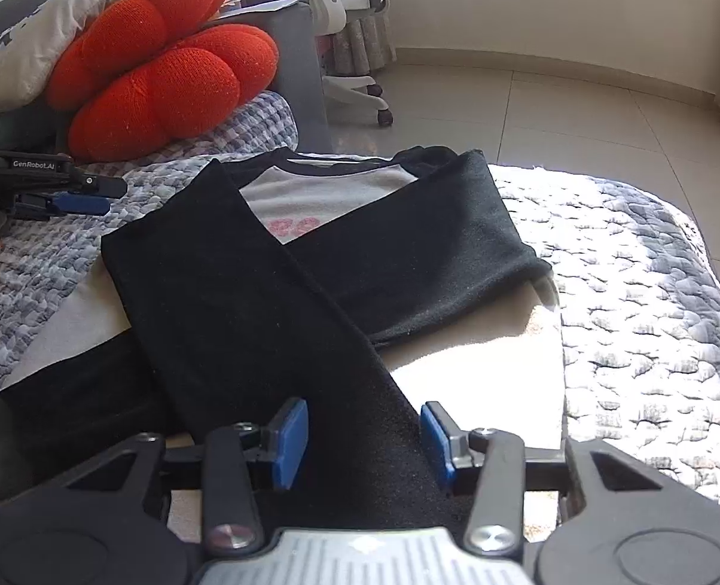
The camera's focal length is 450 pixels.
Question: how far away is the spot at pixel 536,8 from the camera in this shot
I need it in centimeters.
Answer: 165.2 centimeters

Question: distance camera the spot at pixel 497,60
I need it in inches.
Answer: 74.6 inches

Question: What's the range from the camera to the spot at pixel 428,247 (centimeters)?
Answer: 30.5 centimeters

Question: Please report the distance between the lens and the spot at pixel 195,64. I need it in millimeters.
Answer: 513 millimeters

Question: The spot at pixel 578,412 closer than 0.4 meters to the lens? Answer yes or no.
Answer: Yes

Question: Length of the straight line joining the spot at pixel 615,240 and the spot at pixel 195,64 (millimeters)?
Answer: 541 millimeters

